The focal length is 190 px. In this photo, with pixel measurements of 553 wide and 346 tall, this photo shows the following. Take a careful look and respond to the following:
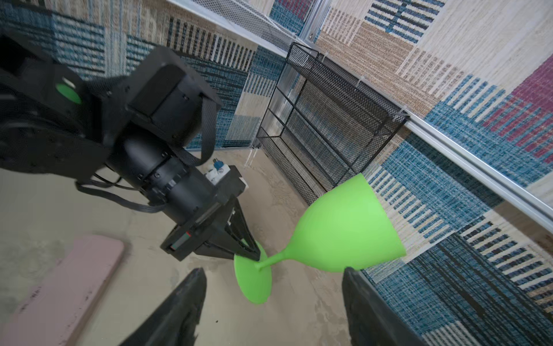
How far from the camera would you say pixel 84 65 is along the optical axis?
0.396 meters

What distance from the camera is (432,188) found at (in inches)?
18.58

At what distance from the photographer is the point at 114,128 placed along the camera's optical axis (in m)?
0.156

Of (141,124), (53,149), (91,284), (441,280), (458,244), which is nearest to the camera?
(53,149)

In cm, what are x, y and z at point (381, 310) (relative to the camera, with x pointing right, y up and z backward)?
(3.8, -4.6, -6.8)

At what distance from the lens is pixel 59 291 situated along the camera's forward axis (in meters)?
0.257

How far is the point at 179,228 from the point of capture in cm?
20.6

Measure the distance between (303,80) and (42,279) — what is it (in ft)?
2.361

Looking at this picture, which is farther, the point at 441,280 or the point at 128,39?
the point at 441,280

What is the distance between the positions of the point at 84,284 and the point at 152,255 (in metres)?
0.099

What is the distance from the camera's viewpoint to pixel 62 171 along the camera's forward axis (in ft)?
0.473

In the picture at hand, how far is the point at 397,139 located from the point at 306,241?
1.470 ft

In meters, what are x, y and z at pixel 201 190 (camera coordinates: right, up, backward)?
(-0.077, -0.019, -0.208)

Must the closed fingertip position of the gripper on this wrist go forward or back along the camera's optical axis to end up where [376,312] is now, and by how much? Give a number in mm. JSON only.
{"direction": "back", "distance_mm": 28}

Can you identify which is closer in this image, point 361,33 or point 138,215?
point 138,215

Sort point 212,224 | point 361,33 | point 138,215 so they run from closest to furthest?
point 212,224 → point 138,215 → point 361,33

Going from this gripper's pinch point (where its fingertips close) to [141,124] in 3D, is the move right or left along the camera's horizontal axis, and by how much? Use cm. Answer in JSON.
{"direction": "left", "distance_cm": 11.5}

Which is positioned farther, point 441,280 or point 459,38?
point 441,280

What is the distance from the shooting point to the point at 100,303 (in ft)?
0.947

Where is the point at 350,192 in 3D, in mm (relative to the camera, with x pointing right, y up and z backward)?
(76, -20, -191)

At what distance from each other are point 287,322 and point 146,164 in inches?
15.04

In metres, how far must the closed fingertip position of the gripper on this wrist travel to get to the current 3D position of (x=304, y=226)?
0.125

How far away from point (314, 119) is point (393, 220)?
0.368 metres

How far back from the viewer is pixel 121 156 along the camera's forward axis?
18.0 cm

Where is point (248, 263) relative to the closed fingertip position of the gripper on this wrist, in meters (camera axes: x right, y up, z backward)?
(-0.031, -0.057, -0.147)

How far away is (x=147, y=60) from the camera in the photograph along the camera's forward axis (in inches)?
6.38

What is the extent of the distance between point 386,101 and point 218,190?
0.470 metres
